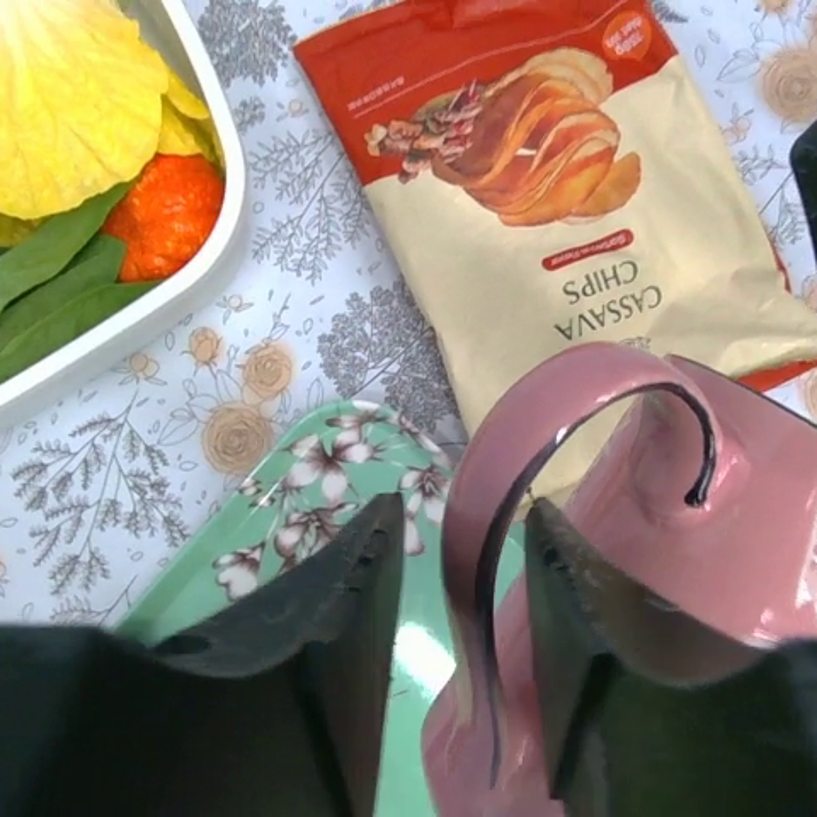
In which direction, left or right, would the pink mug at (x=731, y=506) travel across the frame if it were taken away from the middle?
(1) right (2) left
1

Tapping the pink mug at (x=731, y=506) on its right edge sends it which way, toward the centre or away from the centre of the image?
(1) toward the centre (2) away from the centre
1

